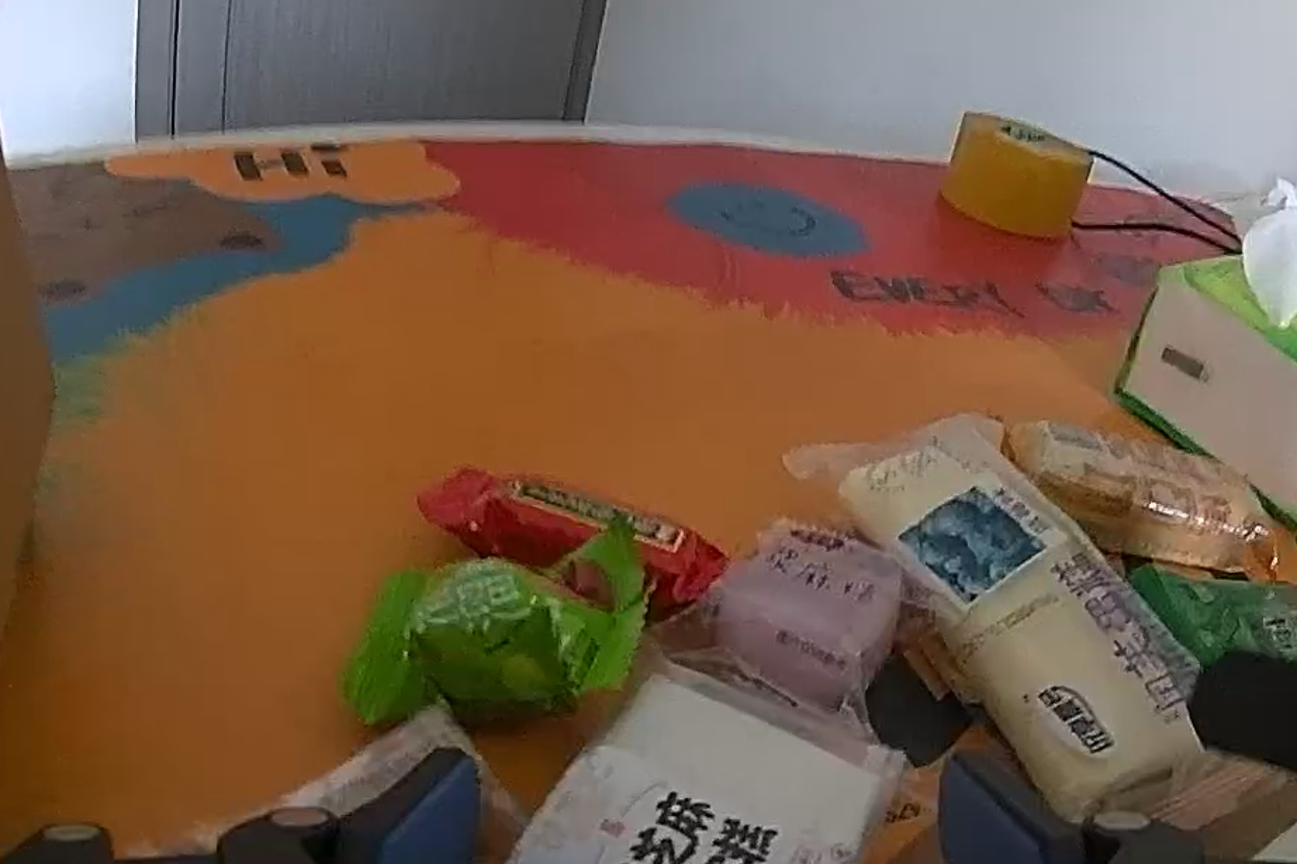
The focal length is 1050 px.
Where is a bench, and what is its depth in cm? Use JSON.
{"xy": [275, 428], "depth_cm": 26.8}
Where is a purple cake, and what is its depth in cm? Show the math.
Location: (809, 618)
Edge pixels: (723, 573), (890, 649)
Size in the image = sqrt((890 - 723)**2 + (649 - 573)**2) = 183 px
True size ~ 3.8 cm
Depth = focal length * true size / size in the image = 1050 * 3.8 / 183 = 21.8 cm
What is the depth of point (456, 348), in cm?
32.2
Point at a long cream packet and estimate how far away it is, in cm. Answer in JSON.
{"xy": [1020, 625], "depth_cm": 22.4}
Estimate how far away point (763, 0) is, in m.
1.405
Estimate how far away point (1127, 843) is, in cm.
9.6
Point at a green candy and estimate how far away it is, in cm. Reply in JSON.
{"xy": [493, 639], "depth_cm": 18.6}
